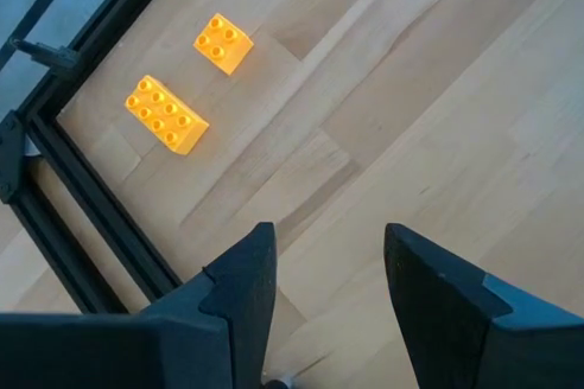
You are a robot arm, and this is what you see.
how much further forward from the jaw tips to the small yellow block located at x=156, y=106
around 20.9 centimetres
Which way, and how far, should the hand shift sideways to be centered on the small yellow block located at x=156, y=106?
12.0 centimetres left
